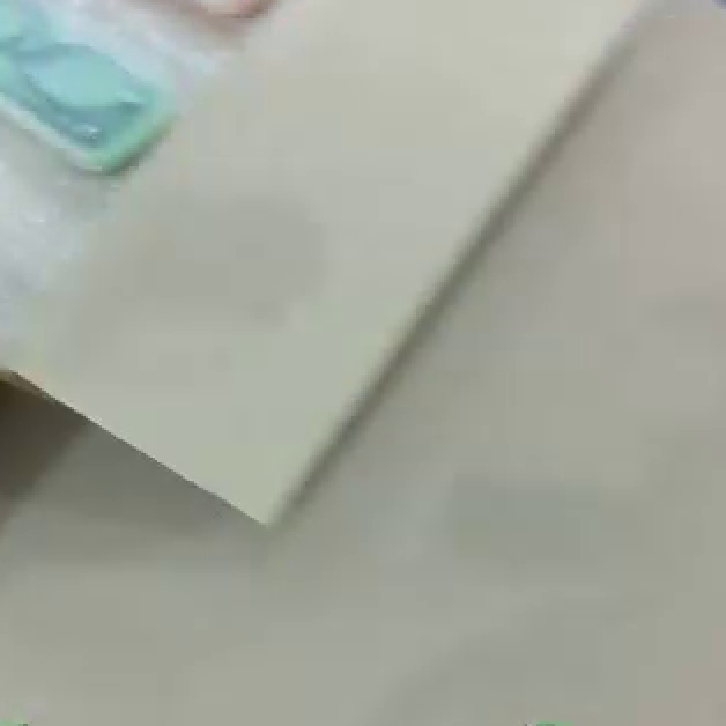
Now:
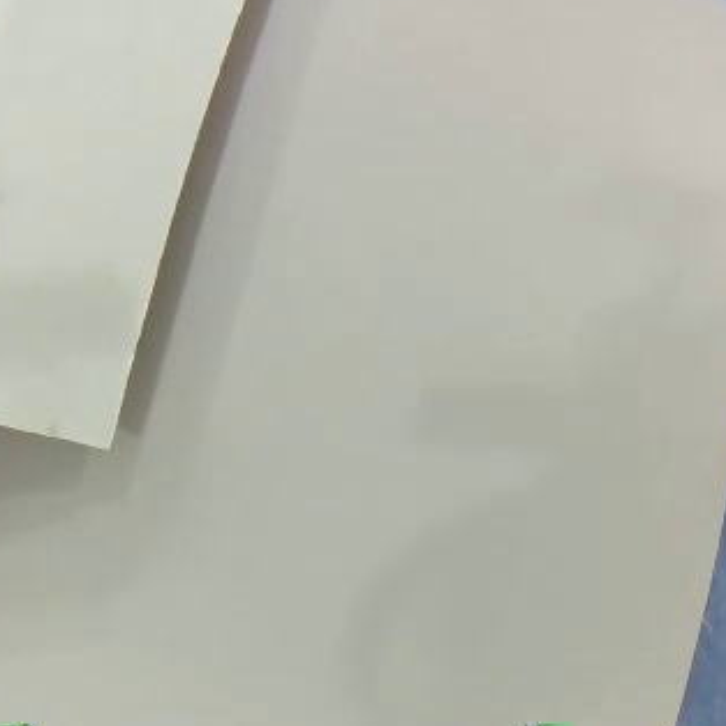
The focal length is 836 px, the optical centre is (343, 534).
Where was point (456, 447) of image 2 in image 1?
[633, 637]
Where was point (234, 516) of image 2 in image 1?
[387, 633]
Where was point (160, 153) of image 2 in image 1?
[450, 215]
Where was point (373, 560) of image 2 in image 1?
[510, 724]
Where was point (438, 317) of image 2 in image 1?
[663, 497]
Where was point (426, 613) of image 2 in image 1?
out of view
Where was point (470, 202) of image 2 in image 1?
out of view
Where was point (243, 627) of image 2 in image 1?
out of view
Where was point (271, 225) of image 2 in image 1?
[531, 334]
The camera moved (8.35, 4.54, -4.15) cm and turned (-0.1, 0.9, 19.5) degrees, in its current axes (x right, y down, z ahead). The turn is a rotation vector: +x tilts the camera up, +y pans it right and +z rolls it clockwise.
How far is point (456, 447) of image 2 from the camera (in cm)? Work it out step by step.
Match in image 1: (633, 637)
Lens distortion: too large to triangulate
Depth by eye ≈ 42.9 cm
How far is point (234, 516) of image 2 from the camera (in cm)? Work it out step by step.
Match in image 1: (387, 633)
Lens distortion: small
Corrected for the turn = (387, 633) rotated by (0.1, -0.9, -19.5) degrees = (404, 613)
Shift in x = 404 - 234 = 170 px
Pixels from centre = 404 - 343 = 61 px
Depth = (focal length × move right - pixels from centre × move ahead) / shift = (836 × 8.35 - 61 × (-4.15)) / 170 = (6980.6 - (-253.15)) / 170 = 7233.75 / 170 = 42.6 cm
